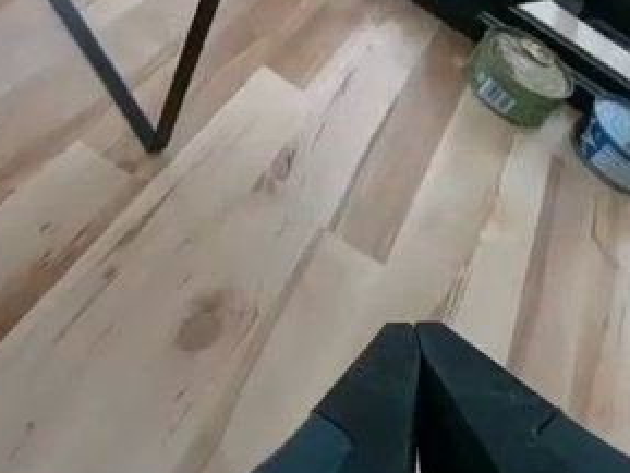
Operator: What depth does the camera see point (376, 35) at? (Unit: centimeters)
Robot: 56.4 centimeters
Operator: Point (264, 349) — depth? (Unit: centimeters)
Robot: 34.4 centimeters
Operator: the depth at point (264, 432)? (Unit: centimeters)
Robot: 31.8 centimeters
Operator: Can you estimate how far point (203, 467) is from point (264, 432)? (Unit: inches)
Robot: 1.3 inches
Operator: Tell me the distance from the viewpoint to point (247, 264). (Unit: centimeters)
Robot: 37.1 centimeters
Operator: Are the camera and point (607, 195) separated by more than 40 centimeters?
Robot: Yes
